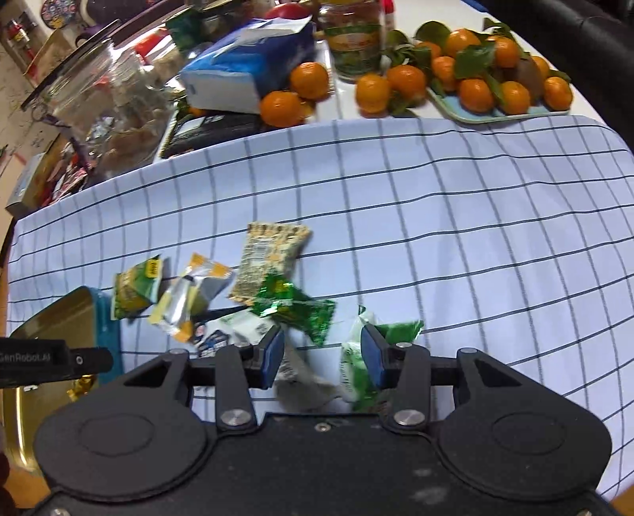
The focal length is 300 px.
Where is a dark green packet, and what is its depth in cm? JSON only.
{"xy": [280, 300], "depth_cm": 18.2}
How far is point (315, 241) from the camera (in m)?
0.233
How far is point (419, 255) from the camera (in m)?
0.211
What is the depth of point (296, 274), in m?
0.224
